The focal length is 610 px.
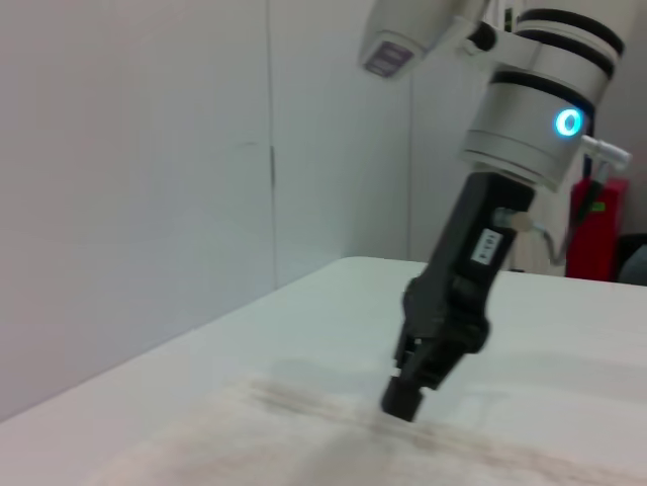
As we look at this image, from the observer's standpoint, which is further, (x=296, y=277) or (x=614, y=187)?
(x=614, y=187)

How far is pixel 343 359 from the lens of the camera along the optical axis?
1.770ft

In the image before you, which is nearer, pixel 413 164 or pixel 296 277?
pixel 296 277

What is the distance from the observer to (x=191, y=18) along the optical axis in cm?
56.2

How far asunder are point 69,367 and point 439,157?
0.84 meters

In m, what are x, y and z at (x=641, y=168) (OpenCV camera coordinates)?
(1.512, -0.356, 2.898)

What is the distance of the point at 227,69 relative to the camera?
614mm

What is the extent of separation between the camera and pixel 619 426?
0.41m

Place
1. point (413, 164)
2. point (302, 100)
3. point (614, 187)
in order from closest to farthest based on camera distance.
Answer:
point (302, 100) → point (413, 164) → point (614, 187)

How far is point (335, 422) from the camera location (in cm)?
43.2

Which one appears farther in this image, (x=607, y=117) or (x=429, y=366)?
(x=607, y=117)

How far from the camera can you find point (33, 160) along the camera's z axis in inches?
17.46

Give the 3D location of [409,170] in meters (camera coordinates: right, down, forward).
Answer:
(0.159, -0.127, 1.049)

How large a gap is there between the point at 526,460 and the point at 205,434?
0.21m

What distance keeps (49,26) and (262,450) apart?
329 mm

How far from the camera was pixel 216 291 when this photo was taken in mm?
642

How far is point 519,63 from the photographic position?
0.29 m

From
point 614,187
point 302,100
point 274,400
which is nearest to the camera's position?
point 274,400

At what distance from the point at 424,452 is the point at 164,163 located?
33.1 cm

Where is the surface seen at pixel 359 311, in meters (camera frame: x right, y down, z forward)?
(0.046, 0.072, 0.666)

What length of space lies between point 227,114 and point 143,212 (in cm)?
14.6

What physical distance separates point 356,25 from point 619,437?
612 mm

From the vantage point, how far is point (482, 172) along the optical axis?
0.30m
